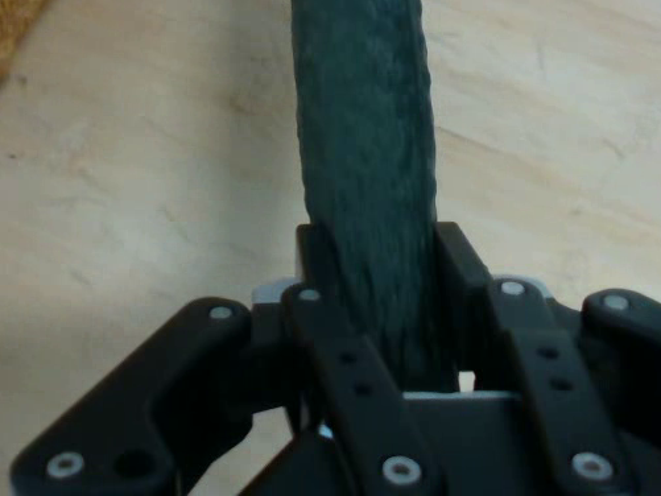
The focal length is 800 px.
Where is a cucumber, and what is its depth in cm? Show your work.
Position in the image: (366, 133)
Edges: (298, 132), (432, 120)
Size in the image = sqrt((432 - 298)**2 + (132 - 120)**2) = 135 px
True size ~ 3.3 cm
Depth = focal length * true size / size in the image = 800 * 3.3 / 135 = 19.6 cm
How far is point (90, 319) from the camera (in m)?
0.28
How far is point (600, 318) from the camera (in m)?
0.14
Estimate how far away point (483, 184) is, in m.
0.29
